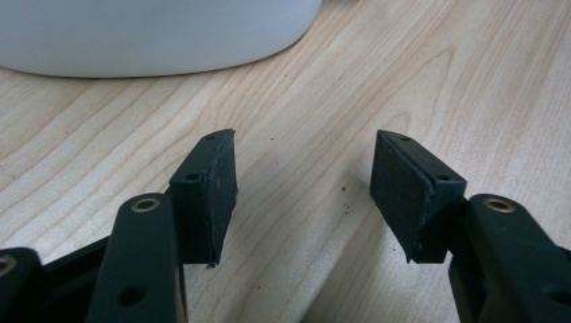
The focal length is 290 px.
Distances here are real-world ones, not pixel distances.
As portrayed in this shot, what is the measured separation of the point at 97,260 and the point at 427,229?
0.258 feet

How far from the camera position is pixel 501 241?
5.4 centimetres

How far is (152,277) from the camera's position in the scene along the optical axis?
5.0 cm

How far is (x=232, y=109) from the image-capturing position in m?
0.123

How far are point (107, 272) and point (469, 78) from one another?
0.153 metres

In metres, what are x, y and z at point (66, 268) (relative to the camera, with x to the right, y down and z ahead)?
(-0.047, 0.024, 0.063)

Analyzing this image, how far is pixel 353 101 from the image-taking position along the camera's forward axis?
0.413 ft

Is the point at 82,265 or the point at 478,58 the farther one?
the point at 478,58

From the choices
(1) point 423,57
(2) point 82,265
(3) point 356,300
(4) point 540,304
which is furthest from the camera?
(1) point 423,57

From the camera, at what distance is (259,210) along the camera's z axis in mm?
104

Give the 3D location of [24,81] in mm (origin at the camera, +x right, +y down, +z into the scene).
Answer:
(-114, -35, 128)

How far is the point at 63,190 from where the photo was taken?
0.106m

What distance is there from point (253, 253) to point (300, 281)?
0.70 inches

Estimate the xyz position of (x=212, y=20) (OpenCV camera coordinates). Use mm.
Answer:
(-28, -54, 111)

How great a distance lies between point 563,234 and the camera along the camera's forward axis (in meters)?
0.101

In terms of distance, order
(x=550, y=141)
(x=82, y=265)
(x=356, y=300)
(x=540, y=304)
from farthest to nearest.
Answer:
(x=550, y=141) → (x=356, y=300) → (x=82, y=265) → (x=540, y=304)

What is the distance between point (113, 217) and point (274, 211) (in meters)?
0.056

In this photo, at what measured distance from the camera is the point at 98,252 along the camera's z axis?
0.219 feet

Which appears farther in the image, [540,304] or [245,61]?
[245,61]

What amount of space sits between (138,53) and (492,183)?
0.147m

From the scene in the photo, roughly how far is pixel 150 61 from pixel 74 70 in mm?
33

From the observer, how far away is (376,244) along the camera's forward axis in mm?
98

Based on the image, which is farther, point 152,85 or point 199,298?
point 152,85
